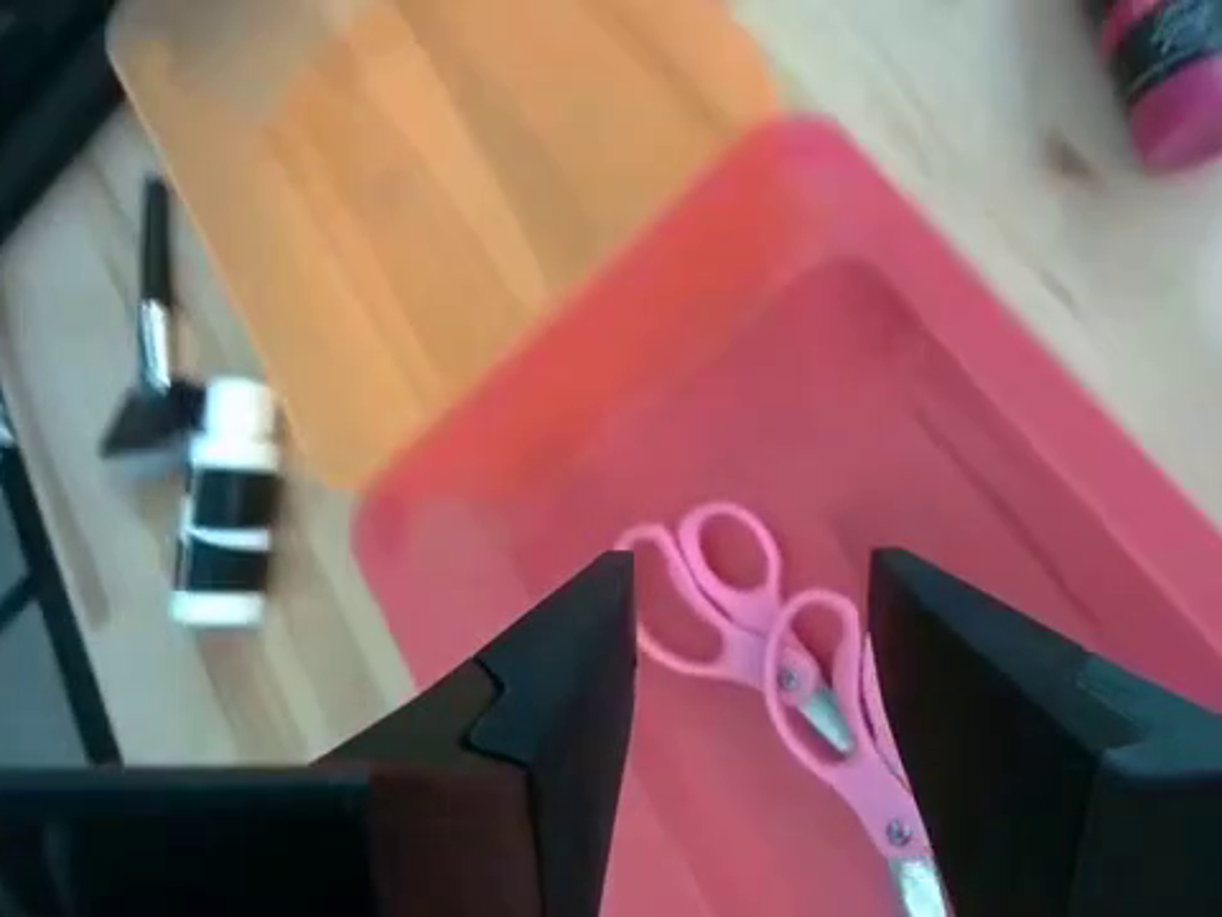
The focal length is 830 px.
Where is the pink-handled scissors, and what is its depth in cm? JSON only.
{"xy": [737, 610], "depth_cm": 26.1}
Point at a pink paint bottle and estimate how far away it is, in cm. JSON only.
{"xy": [1172, 42], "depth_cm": 21.5}
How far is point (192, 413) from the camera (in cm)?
37.5
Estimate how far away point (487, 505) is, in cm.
28.8
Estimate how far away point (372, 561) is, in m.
0.250
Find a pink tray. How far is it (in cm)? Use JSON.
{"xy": [787, 368], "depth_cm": 27.2}
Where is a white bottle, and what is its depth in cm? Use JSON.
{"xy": [232, 459], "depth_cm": 33.2}
